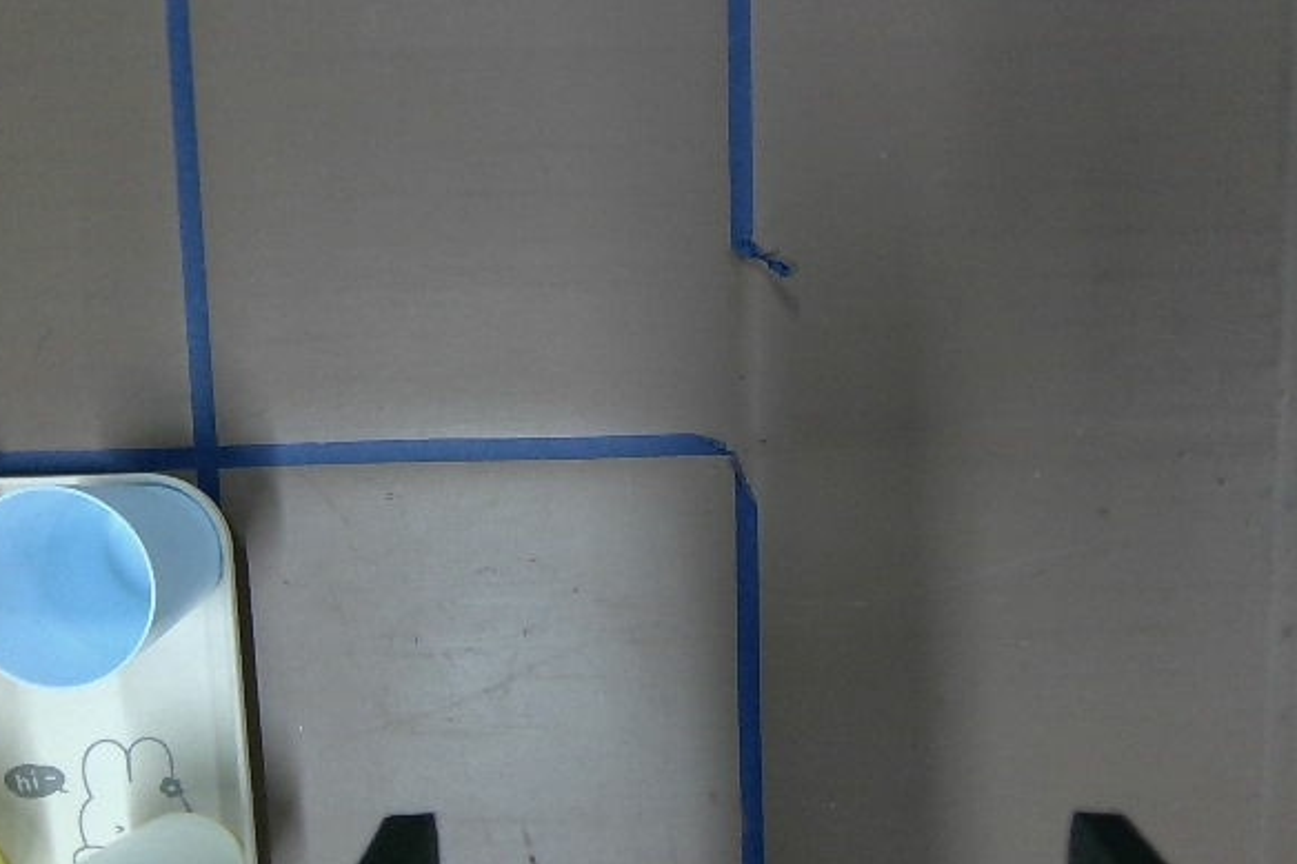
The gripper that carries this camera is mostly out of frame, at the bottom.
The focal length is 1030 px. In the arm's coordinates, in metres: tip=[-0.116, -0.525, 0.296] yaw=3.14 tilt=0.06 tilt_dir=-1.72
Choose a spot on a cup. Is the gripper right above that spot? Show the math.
Cup: pixel (83, 571)
Going straight down, the gripper lands at: (710, 554)
Offset right in the image ~ -0.272 m
Offset up in the image ~ 0.002 m
Image right, in the arm's axes = (cos(yaw), sin(yaw)) = (cos(3.14), sin(3.14)) = (-1.000, 0.002)
Image up, in the arm's axes = (-sin(yaw), cos(yaw)) = (-0.002, -1.000)
Move = offset right * image right + offset up * image up = -0.272 * (-1.000, 0.002) + 0.002 * (-0.002, -1.000) = (0.272, -0.003) m
New position = tip + move = (-0.116, -0.525) + (0.272, -0.003) = (0.156, -0.528) m
Length of the move = sqrt(0.272**2 + (-0.003)**2) = 0.272 m
Lined up (within 0.02 m)? 0.272 >= 0.02, so no
